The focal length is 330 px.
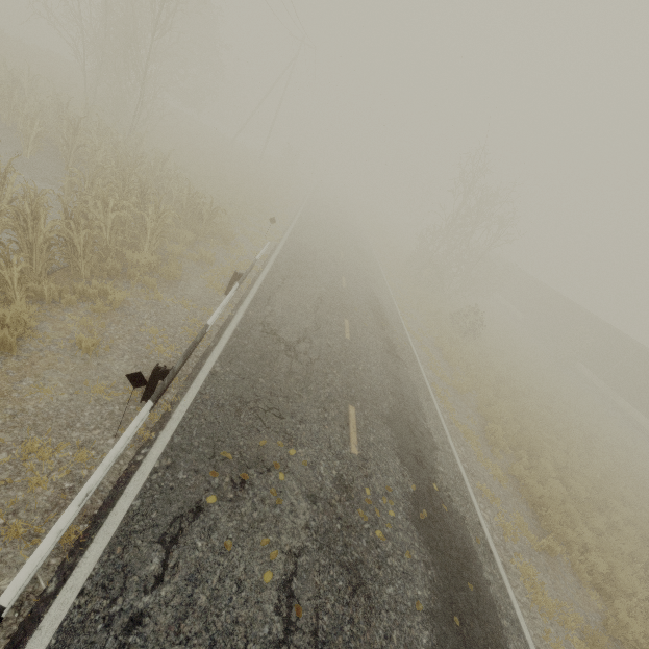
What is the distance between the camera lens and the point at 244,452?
5.91m

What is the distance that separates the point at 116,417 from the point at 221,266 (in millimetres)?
7337

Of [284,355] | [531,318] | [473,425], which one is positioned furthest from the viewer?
[531,318]

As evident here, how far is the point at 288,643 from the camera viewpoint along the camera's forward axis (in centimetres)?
404

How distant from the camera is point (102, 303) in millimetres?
7304

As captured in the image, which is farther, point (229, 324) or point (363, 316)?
point (363, 316)

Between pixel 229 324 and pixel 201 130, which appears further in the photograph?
pixel 201 130

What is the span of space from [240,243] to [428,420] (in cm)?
1033

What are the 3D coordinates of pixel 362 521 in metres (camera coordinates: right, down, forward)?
(0.67, 3.51, 5.98)

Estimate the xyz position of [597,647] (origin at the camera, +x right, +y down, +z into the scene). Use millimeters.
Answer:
(5408, 6396, 6674)

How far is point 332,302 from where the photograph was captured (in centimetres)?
1386

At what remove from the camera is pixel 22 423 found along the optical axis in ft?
15.4

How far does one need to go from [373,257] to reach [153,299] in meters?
20.6

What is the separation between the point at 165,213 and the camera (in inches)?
390

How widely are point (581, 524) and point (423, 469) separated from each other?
227 inches

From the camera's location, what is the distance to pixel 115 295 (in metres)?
7.18

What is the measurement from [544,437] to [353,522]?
11.9 meters

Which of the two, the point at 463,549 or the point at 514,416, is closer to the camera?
the point at 463,549

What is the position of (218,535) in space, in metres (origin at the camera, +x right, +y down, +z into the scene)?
(-1.47, 2.92, 4.62)

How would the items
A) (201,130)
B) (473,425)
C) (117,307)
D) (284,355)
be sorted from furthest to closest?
1. (201,130)
2. (473,425)
3. (284,355)
4. (117,307)

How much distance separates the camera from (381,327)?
47.9 feet

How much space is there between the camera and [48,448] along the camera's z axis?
456cm
